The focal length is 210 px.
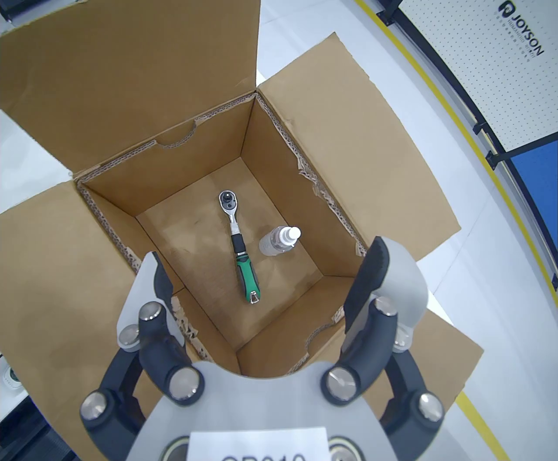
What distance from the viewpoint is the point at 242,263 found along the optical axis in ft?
1.184

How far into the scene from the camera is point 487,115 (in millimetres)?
1540

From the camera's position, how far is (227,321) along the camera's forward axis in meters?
0.360

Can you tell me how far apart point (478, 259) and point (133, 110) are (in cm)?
217.3

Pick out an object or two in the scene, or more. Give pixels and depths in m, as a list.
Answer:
- white cap (293, 234): 0.276 m
- green-and-black handle (239, 253): 0.366 m

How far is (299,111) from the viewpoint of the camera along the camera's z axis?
0.258 metres

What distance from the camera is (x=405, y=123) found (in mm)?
1503

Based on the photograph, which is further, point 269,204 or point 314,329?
point 269,204

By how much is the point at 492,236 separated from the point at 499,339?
2.642ft

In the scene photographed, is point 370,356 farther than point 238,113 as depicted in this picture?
No

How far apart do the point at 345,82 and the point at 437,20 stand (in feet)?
6.968

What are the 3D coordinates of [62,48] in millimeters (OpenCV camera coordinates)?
(-136, -119, 116)

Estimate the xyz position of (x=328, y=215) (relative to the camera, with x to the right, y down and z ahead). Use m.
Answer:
(0.074, -0.020, 0.287)

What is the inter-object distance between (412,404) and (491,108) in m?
2.433

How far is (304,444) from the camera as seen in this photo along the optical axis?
4.8cm

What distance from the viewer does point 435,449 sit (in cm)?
121.4

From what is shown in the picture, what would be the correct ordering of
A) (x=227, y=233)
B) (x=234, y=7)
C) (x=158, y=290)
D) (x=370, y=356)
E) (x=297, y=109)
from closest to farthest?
(x=370, y=356) → (x=158, y=290) → (x=234, y=7) → (x=297, y=109) → (x=227, y=233)

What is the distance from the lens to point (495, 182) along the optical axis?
170.1 cm
